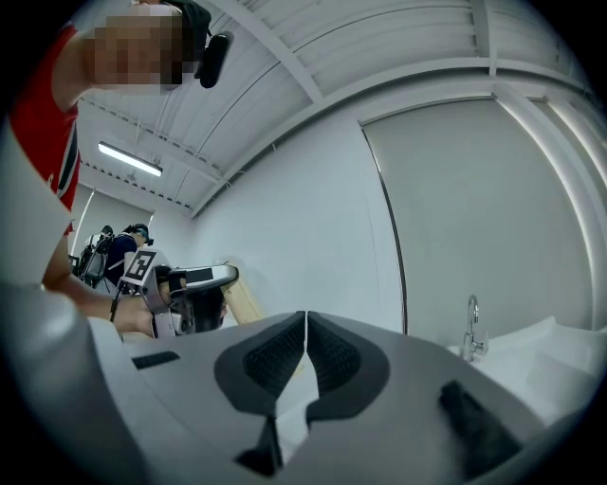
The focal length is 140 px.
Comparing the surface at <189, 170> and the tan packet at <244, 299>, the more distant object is the surface at <189, 170>.
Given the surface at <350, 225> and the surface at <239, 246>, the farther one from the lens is the surface at <239, 246>.
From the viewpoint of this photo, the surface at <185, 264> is 264 cm away.
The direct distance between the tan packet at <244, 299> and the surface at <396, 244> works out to 69 cm.
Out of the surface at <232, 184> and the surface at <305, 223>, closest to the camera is the surface at <305, 223>.
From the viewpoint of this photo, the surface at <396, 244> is 62 cm away.
